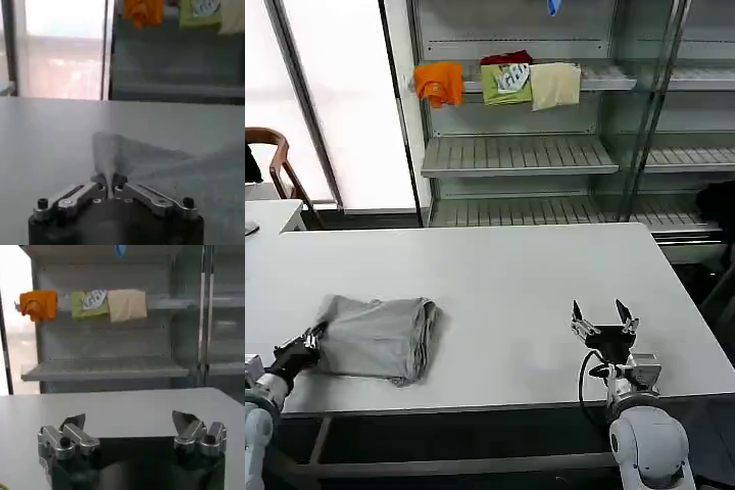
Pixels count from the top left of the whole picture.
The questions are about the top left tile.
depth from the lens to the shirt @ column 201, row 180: 0.28 m
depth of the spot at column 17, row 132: 0.37 m
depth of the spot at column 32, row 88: 1.67 m
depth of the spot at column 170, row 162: 0.32 m
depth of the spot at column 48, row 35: 1.55 m
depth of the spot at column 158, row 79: 1.29 m
